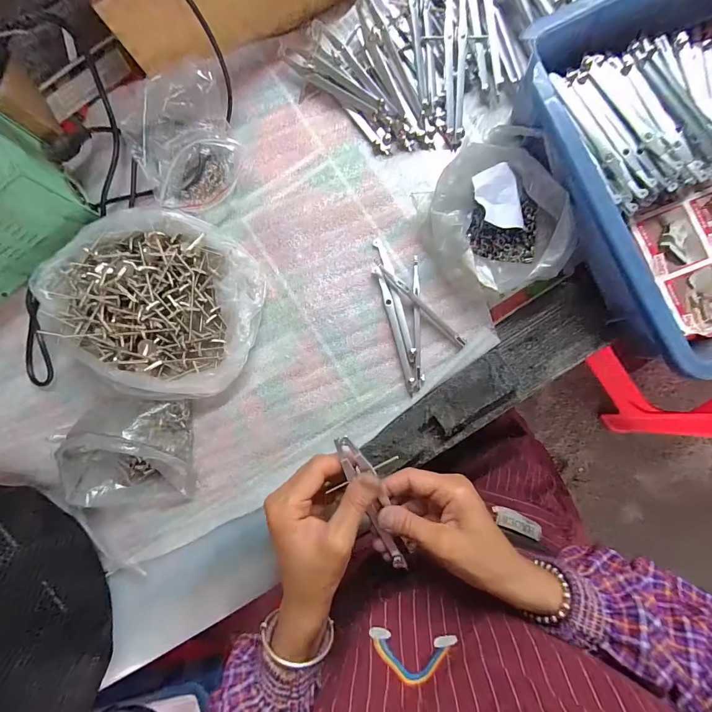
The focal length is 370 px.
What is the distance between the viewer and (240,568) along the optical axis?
0.37 meters

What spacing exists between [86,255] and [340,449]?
11.52 inches

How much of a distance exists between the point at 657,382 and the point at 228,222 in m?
1.05

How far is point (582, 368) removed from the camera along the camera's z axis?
3.007 feet

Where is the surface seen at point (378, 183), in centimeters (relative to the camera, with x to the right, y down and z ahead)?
(2.1, -16.8, 36.1)

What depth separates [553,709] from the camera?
0.667 feet

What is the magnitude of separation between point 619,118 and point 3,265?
56.3 cm

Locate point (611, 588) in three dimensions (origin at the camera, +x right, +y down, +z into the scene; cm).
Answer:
(19.2, 17.5, 27.9)

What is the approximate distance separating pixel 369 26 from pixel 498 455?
1.566ft

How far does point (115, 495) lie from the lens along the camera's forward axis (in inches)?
14.09

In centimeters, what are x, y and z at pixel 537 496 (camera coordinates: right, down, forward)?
(22.7, 17.6, 46.4)

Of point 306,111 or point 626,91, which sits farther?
point 306,111

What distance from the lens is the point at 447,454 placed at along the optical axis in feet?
1.50

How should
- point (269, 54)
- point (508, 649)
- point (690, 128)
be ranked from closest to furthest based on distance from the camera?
point (508, 649), point (690, 128), point (269, 54)

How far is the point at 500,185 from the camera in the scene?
1.057 feet

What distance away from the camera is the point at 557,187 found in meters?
0.31

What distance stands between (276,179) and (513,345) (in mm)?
283

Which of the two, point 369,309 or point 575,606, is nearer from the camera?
point 575,606

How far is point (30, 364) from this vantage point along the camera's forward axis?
0.38 m

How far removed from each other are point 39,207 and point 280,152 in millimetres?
216

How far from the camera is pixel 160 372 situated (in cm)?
35.6

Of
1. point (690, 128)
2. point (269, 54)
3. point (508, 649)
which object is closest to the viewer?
point (508, 649)
